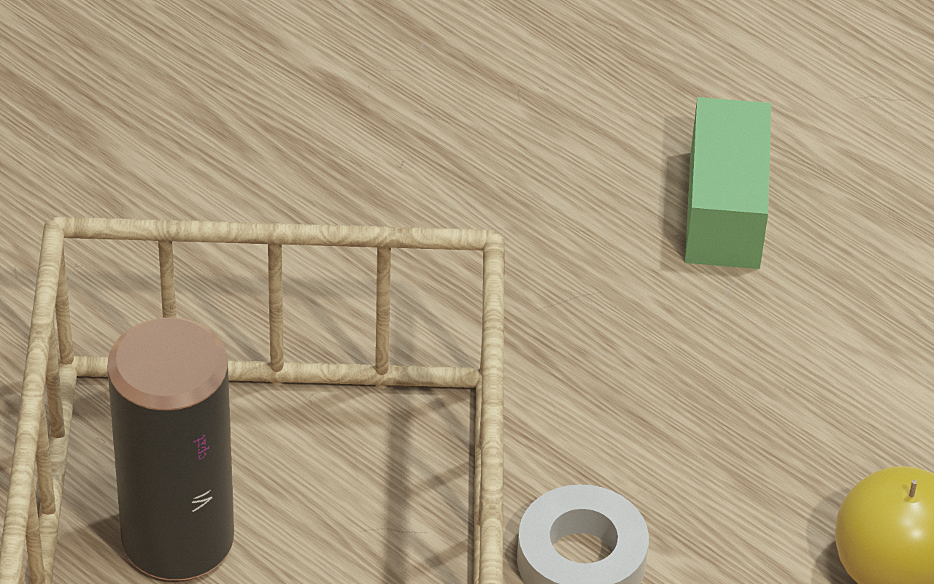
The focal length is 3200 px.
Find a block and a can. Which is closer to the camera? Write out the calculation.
Block: at (728, 183), depth ≈ 162.2 cm
Can: at (172, 447), depth ≈ 141.9 cm
Compare the depths: 141.9 < 162.2
Closer: can
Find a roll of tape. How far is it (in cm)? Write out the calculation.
Pixel: (582, 517)
Opposite edges: (519, 534), (648, 534)
Size in the image = 648 - 519 = 129 px
True size ≈ 6.1 cm
Depth = focal length × true size / size in the image = 3200 × 6.1 / 129 = 151.3 cm
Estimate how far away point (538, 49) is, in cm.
174.1
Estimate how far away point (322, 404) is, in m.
1.571
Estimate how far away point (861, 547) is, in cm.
147.1
